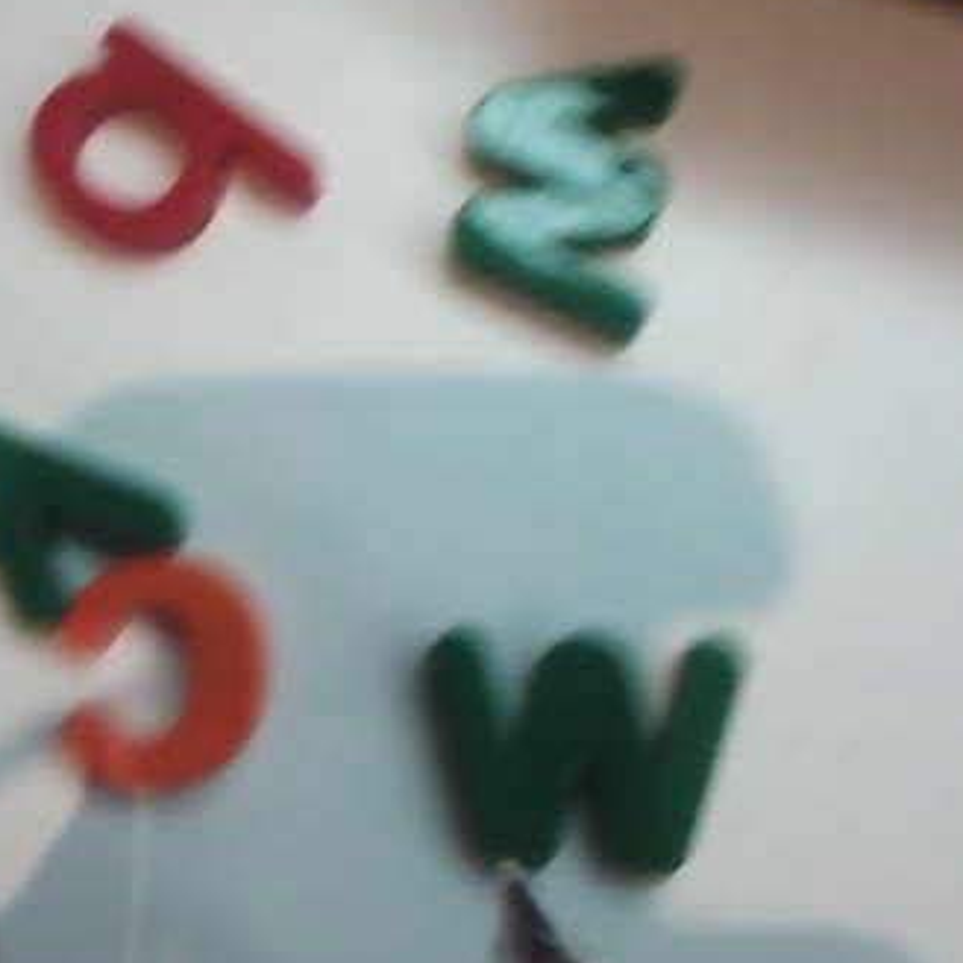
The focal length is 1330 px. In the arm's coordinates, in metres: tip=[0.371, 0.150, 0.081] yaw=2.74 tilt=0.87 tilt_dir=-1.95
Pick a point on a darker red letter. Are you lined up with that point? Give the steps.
Darker red letter: at (154, 145)
Going straight down, the gripper lands at: (288, 877)
Offset right in the image ≈ -0.020 m
Offset up in the image ≈ 0.082 m
Image right, in the arm's axes = (cos(yaw), sin(yaw)) = (cos(2.74), sin(2.74)) = (-0.920, 0.391)
Image up, in the arm's axes = (-sin(yaw), cos(yaw)) = (-0.391, -0.920)
Move = offset right × image right + offset up × image up = -0.020 × (-0.920, 0.391) + 0.082 × (-0.391, -0.920) = (-0.014, -0.083) m
Goal = tip + move = (0.371, 0.150) + (-0.014, -0.083) = (0.357, 0.067) m
Length of the move = √((-0.014)² + (-0.083)²) = 0.084 m
Lined up (within 0.02 m)? 0.084 ≥ 0.02, so no
